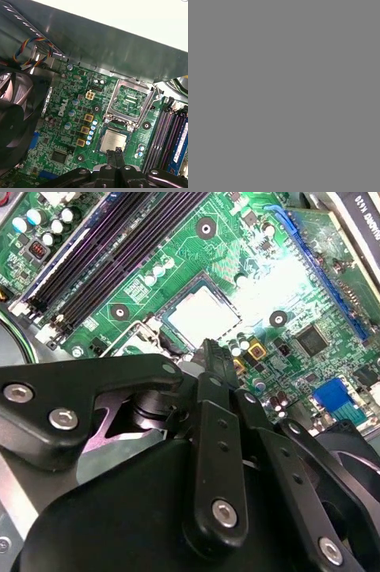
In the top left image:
[request] Please compare the spot at pixel (61,28) and the large grey box at (137,35) and say which is nearer to the camera.
[reply] The large grey box at (137,35) is nearer.
[request] Distance of the black fan at (3,117) from the lens?
[reply] That's 0.119 metres.
[request] What's the distance between the spot at pixel (50,20) and the cpu at (113,142)?
[reply] About 0.169 metres apart.
[request] Is it the spot at pixel (29,82) or the spot at pixel (151,147) that's farther from the camera?
[reply] I'd go with the spot at pixel (151,147).
[request] Please estimate how far the spot at pixel (19,107) lies from the black fan at (3,117).
[reply] Estimated: 0.018 metres.
[request] Quick one: depth of the cpu at (113,142)?
[reply] 0.214 metres, roughly.
